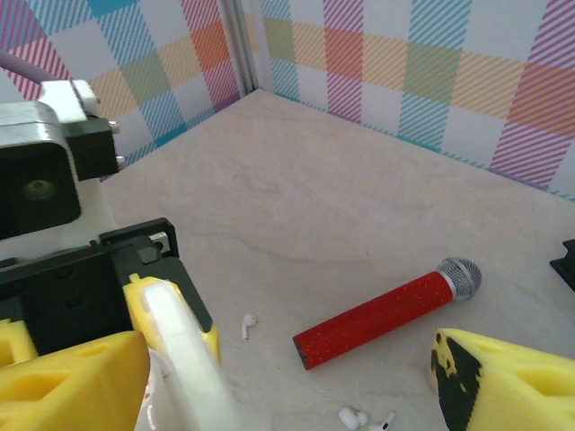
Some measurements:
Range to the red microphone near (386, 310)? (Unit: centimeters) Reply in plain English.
The red microphone near (386, 310) sits about 39.0 cm away.

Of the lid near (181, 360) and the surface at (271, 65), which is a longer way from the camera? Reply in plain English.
My answer is the surface at (271, 65).

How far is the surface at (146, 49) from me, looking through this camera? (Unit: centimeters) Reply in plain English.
The depth is 71.3 cm.

